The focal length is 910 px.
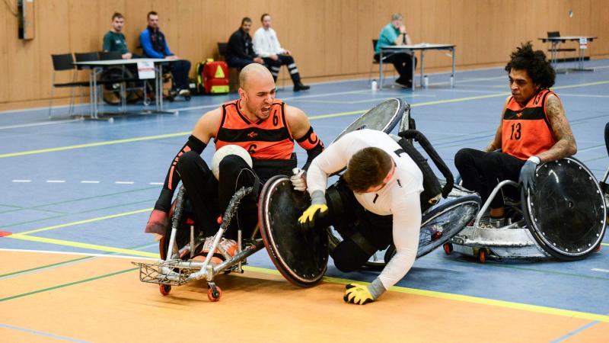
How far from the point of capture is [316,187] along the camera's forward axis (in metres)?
5.16

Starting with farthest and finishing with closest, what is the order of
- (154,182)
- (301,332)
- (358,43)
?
(358,43), (154,182), (301,332)

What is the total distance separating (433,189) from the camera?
514cm

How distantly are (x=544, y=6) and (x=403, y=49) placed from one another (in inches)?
512

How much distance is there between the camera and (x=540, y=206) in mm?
5746

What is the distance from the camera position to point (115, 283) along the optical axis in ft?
17.6

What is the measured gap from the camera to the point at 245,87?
541 cm

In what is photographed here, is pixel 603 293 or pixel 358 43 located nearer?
pixel 603 293

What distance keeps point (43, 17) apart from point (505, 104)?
12.2 metres

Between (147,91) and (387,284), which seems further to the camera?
(147,91)

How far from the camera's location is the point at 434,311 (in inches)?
186

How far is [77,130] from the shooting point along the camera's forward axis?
44.5 feet

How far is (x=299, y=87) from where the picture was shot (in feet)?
67.2

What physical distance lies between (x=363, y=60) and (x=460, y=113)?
9.18 metres

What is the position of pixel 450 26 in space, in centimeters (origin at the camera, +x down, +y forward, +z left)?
(-427, 2672, -429)

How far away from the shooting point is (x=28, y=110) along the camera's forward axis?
16.6 m

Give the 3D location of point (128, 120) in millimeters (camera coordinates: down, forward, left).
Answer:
(-830, 14867, 2889)

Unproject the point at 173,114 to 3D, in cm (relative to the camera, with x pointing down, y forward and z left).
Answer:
(-98, 1565, 227)

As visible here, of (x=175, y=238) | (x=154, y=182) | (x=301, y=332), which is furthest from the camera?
(x=154, y=182)

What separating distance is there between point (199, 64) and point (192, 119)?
4.86 meters

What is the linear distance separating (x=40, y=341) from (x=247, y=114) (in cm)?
192

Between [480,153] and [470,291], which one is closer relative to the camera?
[470,291]

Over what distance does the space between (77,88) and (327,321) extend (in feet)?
45.9
